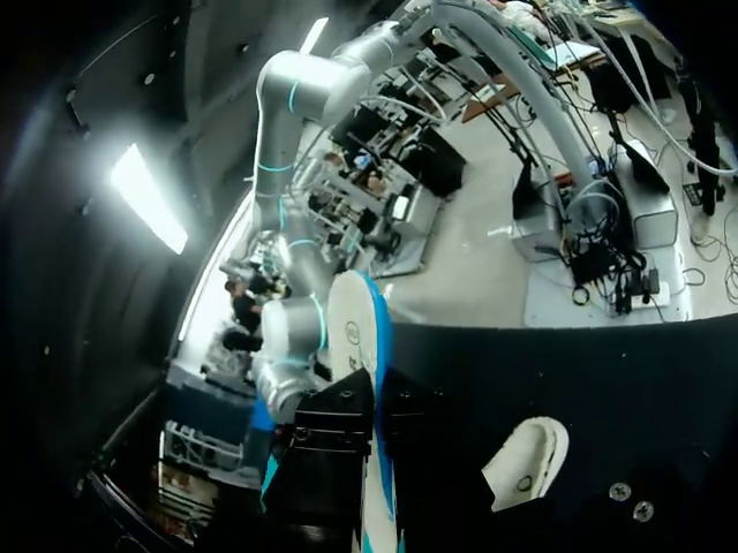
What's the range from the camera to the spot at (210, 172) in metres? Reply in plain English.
3.35 metres or so.
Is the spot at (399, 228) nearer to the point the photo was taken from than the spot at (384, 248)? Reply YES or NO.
YES
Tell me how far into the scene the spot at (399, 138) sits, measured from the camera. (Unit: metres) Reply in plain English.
That's 2.00 metres.
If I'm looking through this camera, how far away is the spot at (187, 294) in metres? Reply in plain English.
It's 4.34 metres away.
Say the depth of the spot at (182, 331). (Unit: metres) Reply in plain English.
I'd estimate 4.34 metres.
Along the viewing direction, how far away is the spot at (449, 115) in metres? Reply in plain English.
I'd say 3.15 metres.
